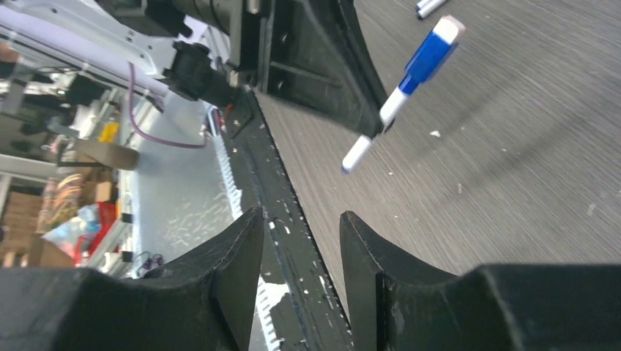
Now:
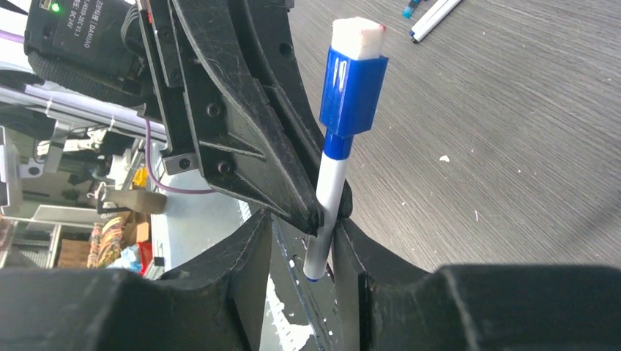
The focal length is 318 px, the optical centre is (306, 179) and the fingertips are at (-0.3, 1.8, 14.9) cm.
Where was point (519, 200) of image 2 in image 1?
[501, 176]
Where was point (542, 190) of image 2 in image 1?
[522, 169]
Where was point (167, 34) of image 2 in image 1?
out of view
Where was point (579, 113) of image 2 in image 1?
[565, 101]
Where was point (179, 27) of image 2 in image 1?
out of view
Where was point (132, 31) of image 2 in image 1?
out of view
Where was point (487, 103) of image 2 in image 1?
[482, 84]
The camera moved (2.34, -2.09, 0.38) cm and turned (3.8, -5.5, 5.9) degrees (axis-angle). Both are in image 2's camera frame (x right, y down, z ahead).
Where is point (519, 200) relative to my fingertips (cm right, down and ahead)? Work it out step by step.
Match in image 1: (501, 176)
Lens distortion: small
Corrected for the turn = (501, 176) rotated by (-3.8, 5.5, -5.9) degrees = (545, 175)
Shift in x = 545 − 519 = 26 px
Pixels from centre = 545 − 306 = 239 px
Depth = (focal length × move right − pixels from centre × move ahead) / shift = (318 × 2.34 − 239 × 0.38) / 26 = (744.12 − 90.82) / 26 = 653.3 / 26 = 25.1 cm
Right of the camera ≈ 17.0 cm
Down from the camera ≈ 1.7 cm
From the fingertips = (right, down, depth) − fingertips = (17.0, 1.7, 25.1) − (-0.3, 1.8, 14.9) = (17.3, -0.1, 10.2) cm
If I closed now, would that point be between the fingertips? no
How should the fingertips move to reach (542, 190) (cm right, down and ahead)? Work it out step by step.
Match in image 1: (522, 169)
Lens distortion: small
Corrected for the turn = (522, 169) rotated by (-3.8, 5.5, -5.9) degrees = (568, 165)
Shift in x = 568 − 542 = 26 px
Pixels from centre = 568 − 306 = 262 px
Depth = (focal length × move right − pixels from centre × move ahead) / shift = (318 × 2.34 − 262 × 0.38) / 26 = (744.12 − 99.56) / 26 = 644.56 / 26 = 24.8 cm
Right of the camera ≈ 18.6 cm
Down from the camera ≈ 0.9 cm
From the fingertips = (right, down, depth) − fingertips = (18.6, 0.9, 24.8) − (-0.3, 1.8, 14.9) = (18.9, -0.9, 9.9) cm
If I closed now, would that point be between the fingertips? no
